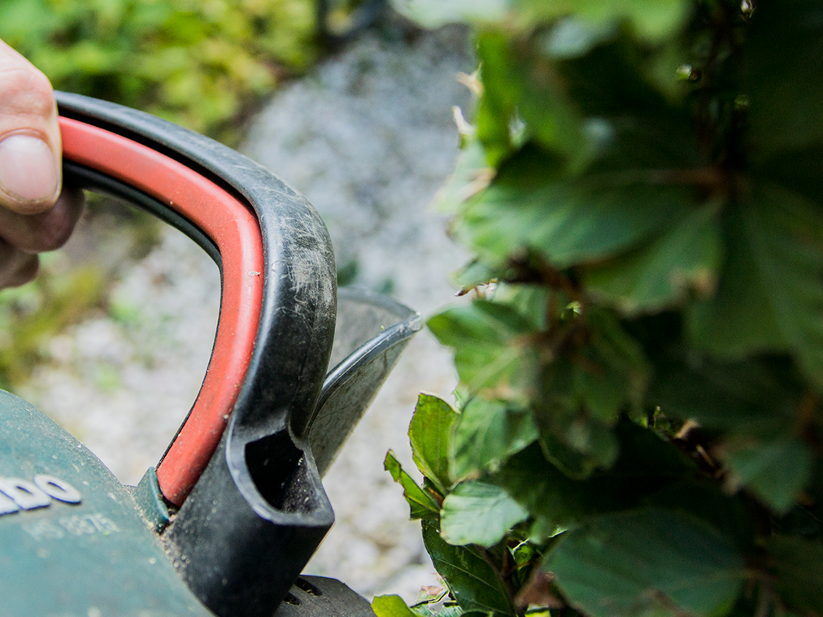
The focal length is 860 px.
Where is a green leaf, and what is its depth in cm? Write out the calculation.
Pixel: (566, 212)
Edges: (458, 220), (691, 203)
Size in the image = sqrt((691 - 458)^2 + (220 - 203)^2) = 234 px
Actual size ≈ 5.8 cm
Depth = focal length * actual size / size in the image = 860 * 5.8 / 234 = 21.3 cm
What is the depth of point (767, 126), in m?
0.201
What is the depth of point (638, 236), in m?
0.207
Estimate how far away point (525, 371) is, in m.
0.234
